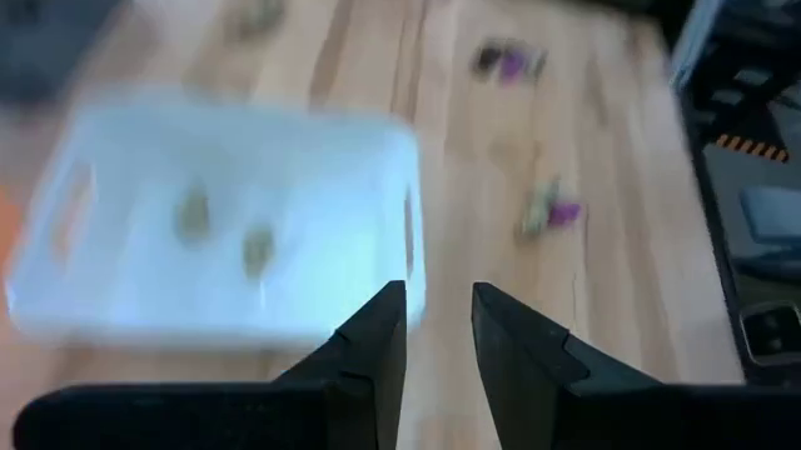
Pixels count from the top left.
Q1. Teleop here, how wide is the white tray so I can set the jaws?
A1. 19.7cm

